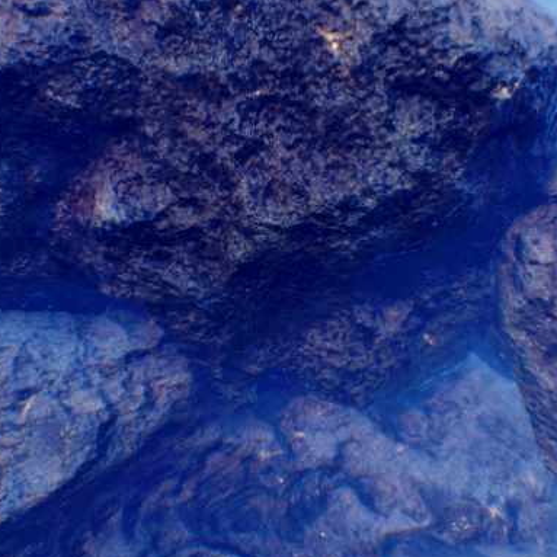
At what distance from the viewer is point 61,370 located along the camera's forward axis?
17.4ft

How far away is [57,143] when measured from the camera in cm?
431

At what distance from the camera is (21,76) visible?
365 cm

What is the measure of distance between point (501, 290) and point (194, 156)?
4.05 metres

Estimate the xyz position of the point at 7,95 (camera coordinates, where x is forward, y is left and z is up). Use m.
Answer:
(3.69, 2.30, 1.56)

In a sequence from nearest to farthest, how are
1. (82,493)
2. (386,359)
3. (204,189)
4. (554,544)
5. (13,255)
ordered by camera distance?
(204,189), (13,255), (82,493), (386,359), (554,544)

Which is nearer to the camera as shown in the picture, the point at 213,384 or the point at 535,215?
the point at 535,215

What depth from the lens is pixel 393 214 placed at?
14.2 feet

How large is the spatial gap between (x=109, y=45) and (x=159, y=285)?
2.28 metres

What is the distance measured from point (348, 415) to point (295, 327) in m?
2.41

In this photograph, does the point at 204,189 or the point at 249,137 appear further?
the point at 204,189

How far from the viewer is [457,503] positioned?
22.9ft

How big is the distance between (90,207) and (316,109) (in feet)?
7.73

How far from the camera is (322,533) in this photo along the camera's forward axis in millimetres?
6806

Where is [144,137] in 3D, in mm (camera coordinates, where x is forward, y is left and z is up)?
(4143, 1249, 1323)

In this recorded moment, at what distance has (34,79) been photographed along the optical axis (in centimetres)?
369

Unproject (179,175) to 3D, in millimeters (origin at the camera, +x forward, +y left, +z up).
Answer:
(4255, 939, 988)

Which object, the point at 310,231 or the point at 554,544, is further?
the point at 554,544

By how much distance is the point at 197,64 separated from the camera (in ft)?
12.4

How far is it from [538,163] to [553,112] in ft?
2.14

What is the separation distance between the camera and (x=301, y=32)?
3.70m

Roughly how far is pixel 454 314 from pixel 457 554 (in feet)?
10.2

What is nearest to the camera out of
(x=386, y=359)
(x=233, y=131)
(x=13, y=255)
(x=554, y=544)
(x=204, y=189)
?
(x=233, y=131)
